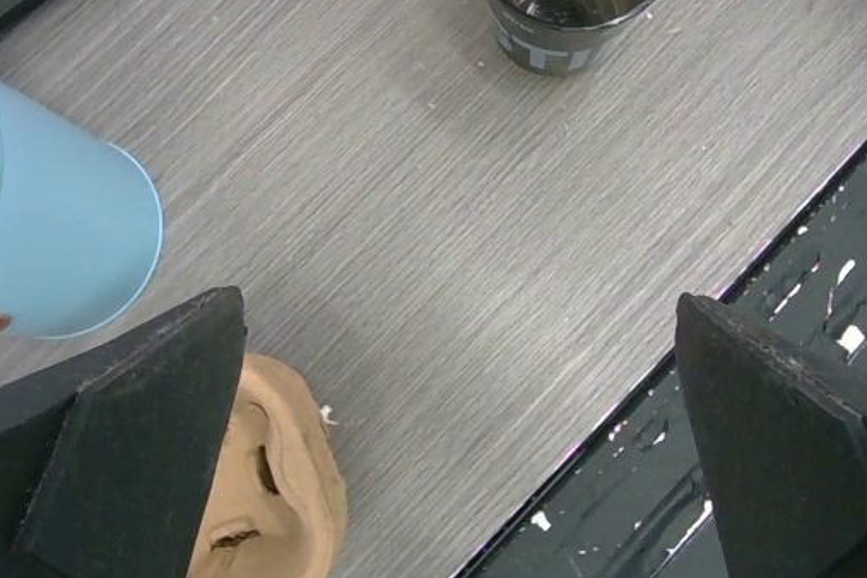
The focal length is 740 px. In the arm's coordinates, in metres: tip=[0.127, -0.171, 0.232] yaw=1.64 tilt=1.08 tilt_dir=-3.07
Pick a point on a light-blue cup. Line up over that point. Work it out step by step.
Light-blue cup: at (29, 264)
Where the gripper would land: (465, 346)
Gap right in the image ~ -0.165 m
Gap up in the image ~ 0.026 m
Image right, in the arm's axes = (cos(yaw), sin(yaw)) = (cos(1.64), sin(1.64)) = (-0.069, 0.998)
Image up, in the arm's axes = (-sin(yaw), cos(yaw)) = (-0.998, -0.069)
Move = gap right * image right + gap up * image up = -0.165 * (-0.069, 0.998) + 0.026 * (-0.998, -0.069) = (-0.015, -0.166) m
Goal = tip + move = (0.127, -0.171) + (-0.015, -0.166) = (0.112, -0.337) m
Length of the move = sqrt((-0.015)**2 + (-0.166)**2) = 0.167 m
Lined up to begin with (within 0.02 m)? 0.167 >= 0.02, so no
